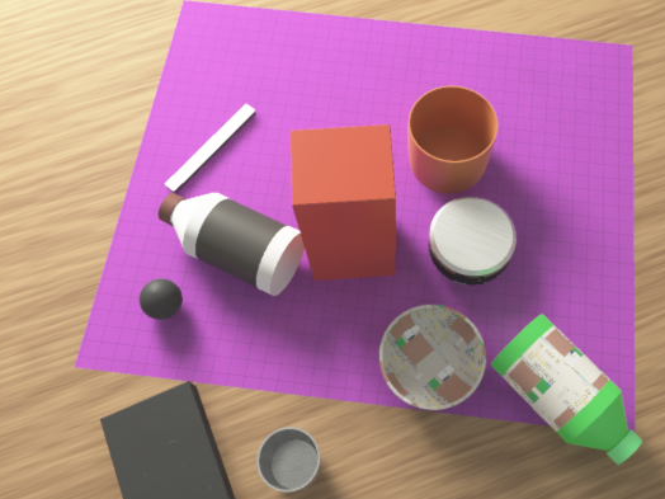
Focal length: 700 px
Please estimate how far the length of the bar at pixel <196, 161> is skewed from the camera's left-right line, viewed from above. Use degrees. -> 50
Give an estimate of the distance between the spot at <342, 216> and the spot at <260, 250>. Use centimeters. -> 11
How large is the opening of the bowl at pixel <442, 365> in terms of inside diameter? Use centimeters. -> 9
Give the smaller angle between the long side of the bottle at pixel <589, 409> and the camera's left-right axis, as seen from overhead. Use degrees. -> 50
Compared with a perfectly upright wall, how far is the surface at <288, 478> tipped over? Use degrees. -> 89
